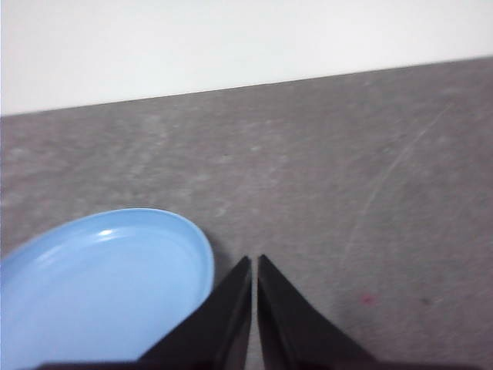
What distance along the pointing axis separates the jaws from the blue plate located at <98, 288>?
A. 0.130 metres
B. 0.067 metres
A. 0.130 metres
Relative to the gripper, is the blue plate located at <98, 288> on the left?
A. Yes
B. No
A. Yes
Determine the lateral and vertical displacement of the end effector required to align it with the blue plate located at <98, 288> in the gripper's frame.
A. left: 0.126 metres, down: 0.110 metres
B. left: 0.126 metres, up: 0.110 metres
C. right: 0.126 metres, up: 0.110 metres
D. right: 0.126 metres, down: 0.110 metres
A. left: 0.126 metres, down: 0.110 metres
